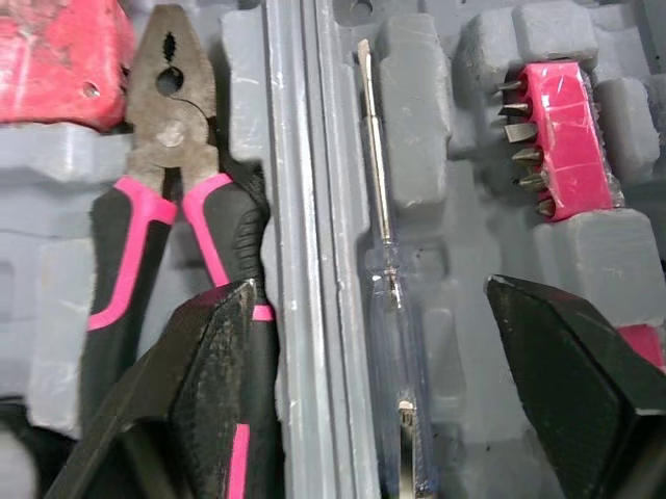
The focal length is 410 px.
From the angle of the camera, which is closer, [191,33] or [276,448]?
[276,448]

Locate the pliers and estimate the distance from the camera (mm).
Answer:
(165, 114), 120 mm

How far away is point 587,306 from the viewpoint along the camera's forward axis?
78 mm

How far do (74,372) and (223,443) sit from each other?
0.059 m

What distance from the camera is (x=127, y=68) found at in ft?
0.430

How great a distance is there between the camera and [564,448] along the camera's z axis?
0.073 meters

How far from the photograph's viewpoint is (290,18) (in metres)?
0.125

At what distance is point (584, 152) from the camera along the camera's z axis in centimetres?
11.4

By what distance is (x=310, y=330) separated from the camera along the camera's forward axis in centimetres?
10.7

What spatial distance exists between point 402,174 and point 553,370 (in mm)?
64

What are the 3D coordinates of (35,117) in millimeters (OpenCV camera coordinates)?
(-92, -41, 124)

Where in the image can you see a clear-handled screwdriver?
(380, 238)

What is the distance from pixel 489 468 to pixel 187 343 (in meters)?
0.089

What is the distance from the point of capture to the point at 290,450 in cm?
10.2

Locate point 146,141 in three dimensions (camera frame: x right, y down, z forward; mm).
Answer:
(-55, -32, 119)

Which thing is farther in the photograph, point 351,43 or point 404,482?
point 351,43

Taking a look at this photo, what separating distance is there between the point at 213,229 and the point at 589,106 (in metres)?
0.112

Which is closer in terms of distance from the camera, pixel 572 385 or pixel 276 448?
pixel 572 385

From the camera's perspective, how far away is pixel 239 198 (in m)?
0.115
